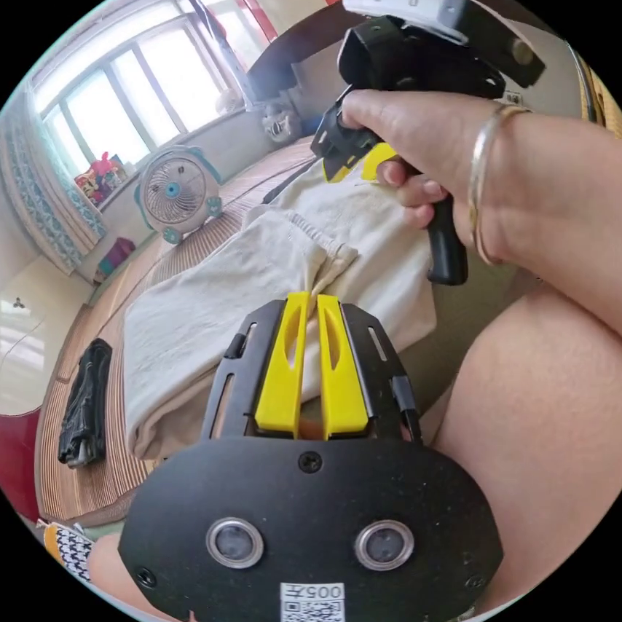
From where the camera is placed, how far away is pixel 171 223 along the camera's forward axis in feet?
2.192

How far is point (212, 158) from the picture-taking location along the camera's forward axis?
144.1cm

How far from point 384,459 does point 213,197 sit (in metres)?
0.901

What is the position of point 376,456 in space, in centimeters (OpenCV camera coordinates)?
(1.9, 4.2, 4.8)

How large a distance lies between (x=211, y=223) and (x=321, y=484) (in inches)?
32.29

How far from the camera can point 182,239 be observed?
2.359ft

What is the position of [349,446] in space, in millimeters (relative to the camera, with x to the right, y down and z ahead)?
(11, 39, 51)

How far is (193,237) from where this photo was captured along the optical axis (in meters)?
0.668

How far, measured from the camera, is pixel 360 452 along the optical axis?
4.9 centimetres

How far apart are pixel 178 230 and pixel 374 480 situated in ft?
3.059

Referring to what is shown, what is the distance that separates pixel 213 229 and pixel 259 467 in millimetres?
723

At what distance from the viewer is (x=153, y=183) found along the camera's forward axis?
1.884 ft

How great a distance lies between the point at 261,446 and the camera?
0.051 metres

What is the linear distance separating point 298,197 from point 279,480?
430 mm

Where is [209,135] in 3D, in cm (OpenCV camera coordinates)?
(-94.3, -161.0, 131.9)

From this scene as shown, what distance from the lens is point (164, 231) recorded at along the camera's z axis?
0.667 metres

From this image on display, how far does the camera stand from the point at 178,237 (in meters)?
0.708

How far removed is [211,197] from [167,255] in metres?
0.288
